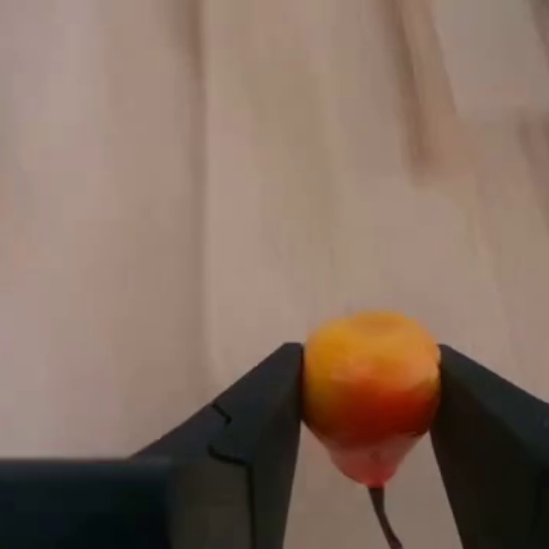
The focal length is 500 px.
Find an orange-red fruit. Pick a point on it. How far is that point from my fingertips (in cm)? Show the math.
Where the fingertips would meet: pixel (374, 361), depth ≈ 10.9 cm
Orange-red fruit: pixel (372, 349), depth ≈ 8.7 cm
Ahead = object depth - fingertip depth = 8.7 - 10.9 = -2.2 cm
Right of the fingertips ≈ -0.2 cm
Down from the fingertips ≈ -0.6 cm
Total distance = sqrt(ahead^2 + right^2 + down^2) = sqrt((-2.2)^2 + (-0.2)^2 + (-0.6)^2) = 2.3 cm
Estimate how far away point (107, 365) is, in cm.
14.0
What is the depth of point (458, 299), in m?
0.154
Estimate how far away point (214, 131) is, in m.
0.171
